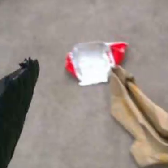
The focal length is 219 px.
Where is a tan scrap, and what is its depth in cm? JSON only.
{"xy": [145, 122], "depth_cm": 38.7}
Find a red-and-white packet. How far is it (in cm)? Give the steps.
Location: (94, 61)
Edge pixels: (65, 63), (121, 63)
Span in pixels = 121 − 65 = 56 px
True span ≈ 14.0 cm
Distance from the camera = focal length × true span / span in pixels = 219 × 14.0 / 56 = 54.8 cm
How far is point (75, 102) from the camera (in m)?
0.490
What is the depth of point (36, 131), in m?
0.454
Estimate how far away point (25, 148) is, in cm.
43.3
